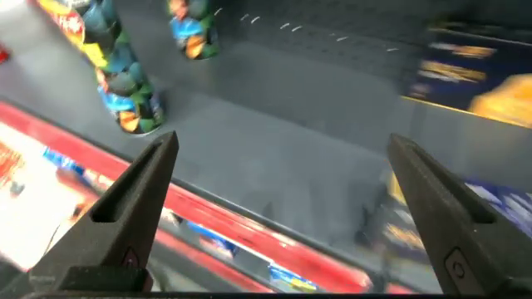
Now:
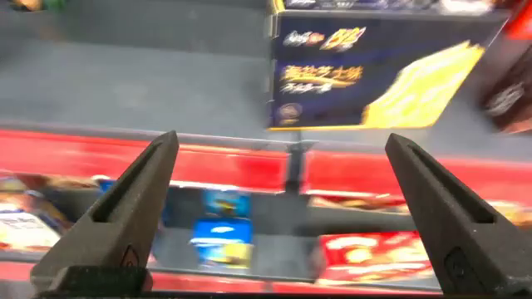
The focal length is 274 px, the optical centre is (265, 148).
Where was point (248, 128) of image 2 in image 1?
[342, 242]
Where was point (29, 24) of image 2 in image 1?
[192, 73]
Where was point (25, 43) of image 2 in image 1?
[187, 95]
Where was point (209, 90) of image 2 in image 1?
[318, 187]
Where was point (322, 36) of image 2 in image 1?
hidden
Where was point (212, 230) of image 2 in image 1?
hidden
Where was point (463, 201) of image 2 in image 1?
on the gripper
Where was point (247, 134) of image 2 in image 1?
[340, 249]
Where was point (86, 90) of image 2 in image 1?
[221, 157]
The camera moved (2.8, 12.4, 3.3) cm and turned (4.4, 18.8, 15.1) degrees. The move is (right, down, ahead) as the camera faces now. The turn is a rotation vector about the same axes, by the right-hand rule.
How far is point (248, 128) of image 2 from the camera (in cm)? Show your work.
Same point in image 1: (342, 242)
Lens distortion: small
Corrected for the turn = (342, 242) rotated by (-4.4, -18.8, -15.1) degrees = (276, 249)
Shift in y = 249 - 128 = 121 px
Pixels from centre = 249 - 148 = 101 px
Depth = (focal length * move down - pixels from centre * move ahead) / shift = (274 * 12.4 - 101 * 3.3) / 121 = (3397.6 - 333.3) / 121 = 3064.3 / 121 = 25.3 cm
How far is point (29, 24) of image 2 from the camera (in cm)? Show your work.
Same point in image 1: (192, 73)
Lens distortion: small
Corrected for the turn = (192, 73) rotated by (-4.4, -18.8, -15.1) degrees = (67, 122)
Shift in y = 122 - 24 = 98 px
Pixels from centre = 122 - 148 = -26 px
Depth = (focal length * move down - pixels from centre * move ahead) / shift = (274 * 12.4 - (-26) * 3.3) / 98 = (3397.6 - (-85.8)) / 98 = 3483.4 / 98 = 35.5 cm
